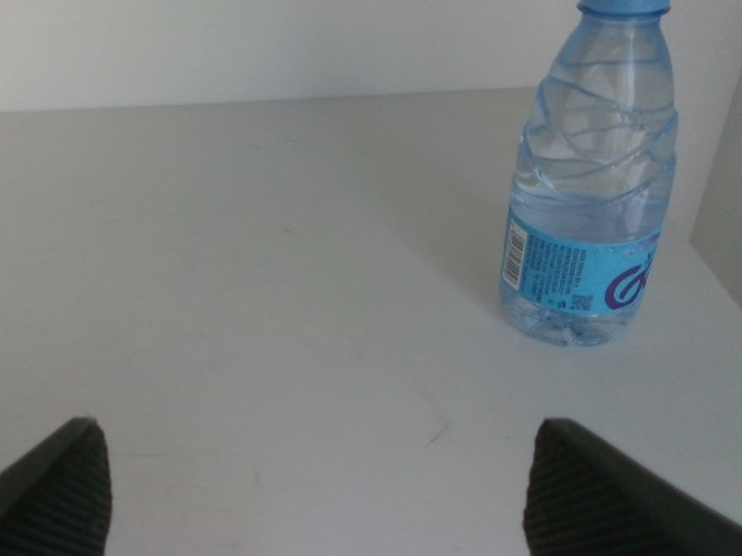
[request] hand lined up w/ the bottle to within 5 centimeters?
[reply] no
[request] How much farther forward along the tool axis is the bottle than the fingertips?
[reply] 18.0 centimeters
